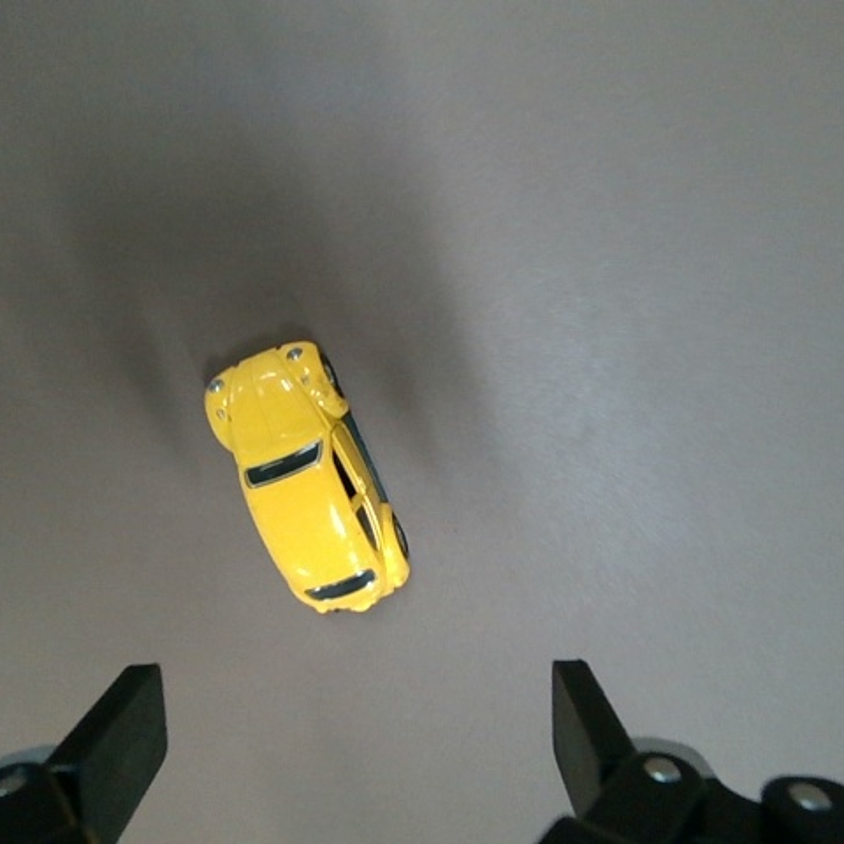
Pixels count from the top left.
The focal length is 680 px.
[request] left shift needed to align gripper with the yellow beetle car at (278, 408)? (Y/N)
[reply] Y
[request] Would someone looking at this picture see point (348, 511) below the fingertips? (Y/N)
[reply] N
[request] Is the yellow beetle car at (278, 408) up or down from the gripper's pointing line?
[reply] up
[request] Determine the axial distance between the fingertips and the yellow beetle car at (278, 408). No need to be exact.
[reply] ~7cm
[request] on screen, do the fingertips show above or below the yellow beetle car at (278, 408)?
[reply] below
